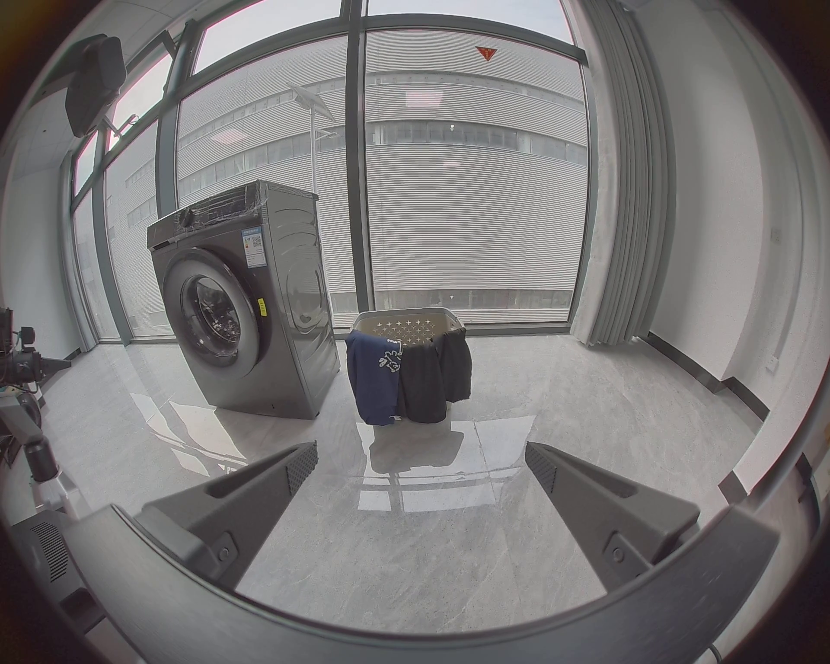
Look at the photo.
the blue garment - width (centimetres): 15.2
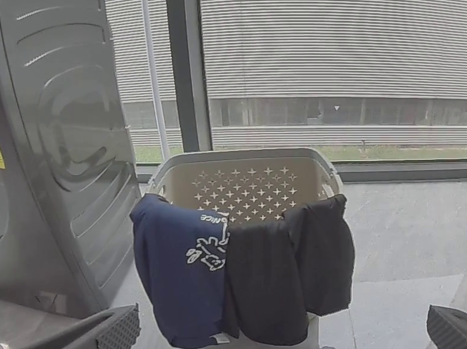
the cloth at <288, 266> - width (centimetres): 24.0
